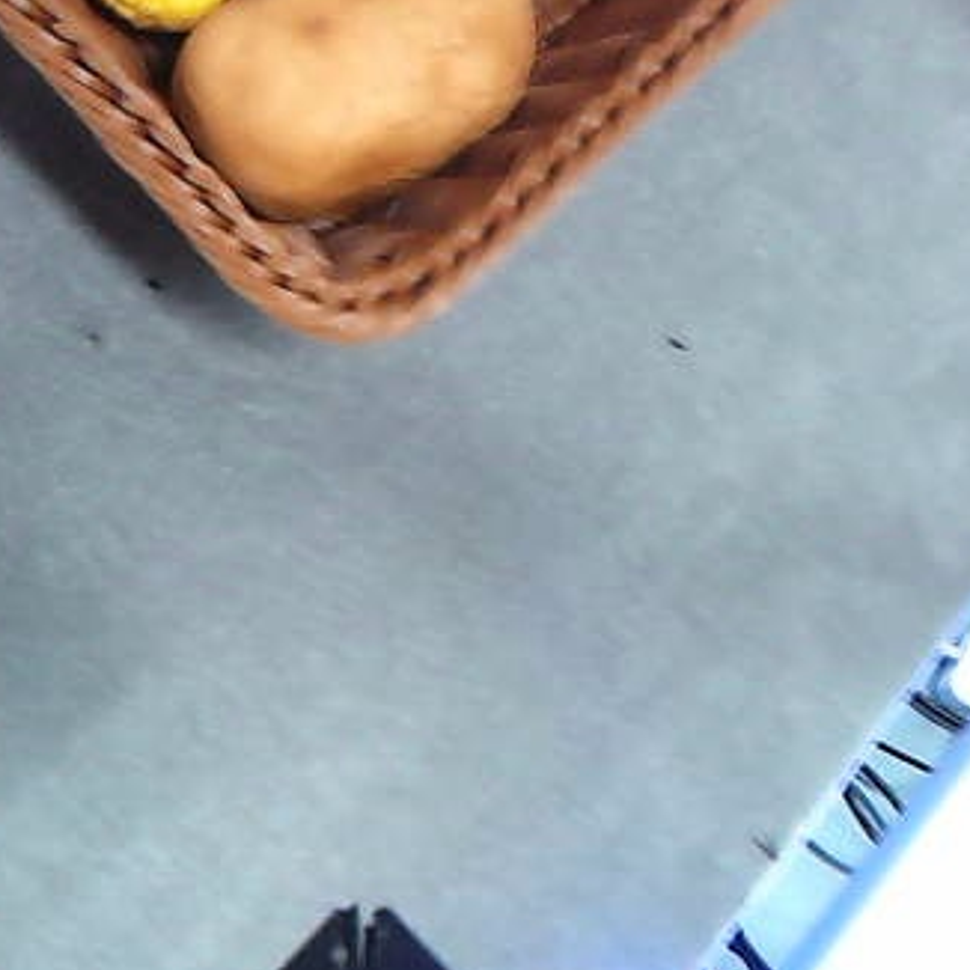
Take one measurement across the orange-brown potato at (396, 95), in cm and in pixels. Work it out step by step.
Physical size ≈ 10.0 cm
Endpoints: (174, 95), (525, 95)
Size in pixels = 525 - 174 = 351 px
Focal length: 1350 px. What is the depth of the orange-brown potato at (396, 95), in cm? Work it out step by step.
Depth = focal length × physical size / size in pixels = 1350 × 10.0 / 351 = 38.5 cm
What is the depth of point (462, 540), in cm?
40.6
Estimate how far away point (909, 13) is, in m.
0.478
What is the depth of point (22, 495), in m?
0.379
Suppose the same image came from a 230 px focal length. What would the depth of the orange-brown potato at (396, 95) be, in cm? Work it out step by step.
Depth = focal length × physical size / size in pixels = 230 × 10.0 / 351 = 6.6 cm
